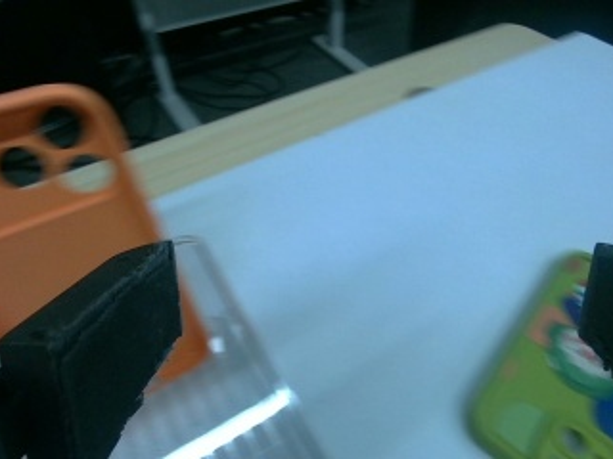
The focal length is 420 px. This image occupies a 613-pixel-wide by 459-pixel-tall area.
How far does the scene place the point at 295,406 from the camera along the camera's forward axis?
0.223 m

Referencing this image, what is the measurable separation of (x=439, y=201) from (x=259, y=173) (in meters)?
0.145

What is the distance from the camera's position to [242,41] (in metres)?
1.873

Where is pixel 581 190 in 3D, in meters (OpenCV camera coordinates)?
(0.222, -0.032, 0.316)

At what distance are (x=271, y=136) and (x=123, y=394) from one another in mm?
355

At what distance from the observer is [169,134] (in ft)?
4.802

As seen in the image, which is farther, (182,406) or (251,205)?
(251,205)

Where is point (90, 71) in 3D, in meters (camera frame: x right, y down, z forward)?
(-0.592, -0.438, 1.201)

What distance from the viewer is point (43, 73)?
3.868ft

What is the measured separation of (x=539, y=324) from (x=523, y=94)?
0.887 ft

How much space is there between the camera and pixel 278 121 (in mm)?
421

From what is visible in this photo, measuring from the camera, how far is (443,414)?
21.5 cm

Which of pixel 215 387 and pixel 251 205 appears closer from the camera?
pixel 215 387

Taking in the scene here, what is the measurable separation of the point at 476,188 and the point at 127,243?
25.8cm

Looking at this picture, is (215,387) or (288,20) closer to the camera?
(215,387)

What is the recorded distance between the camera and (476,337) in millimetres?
242

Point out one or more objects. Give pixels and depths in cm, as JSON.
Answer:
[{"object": "orange case", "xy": [41, 230], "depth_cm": 16.1}]

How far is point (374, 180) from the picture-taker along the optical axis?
33.1cm
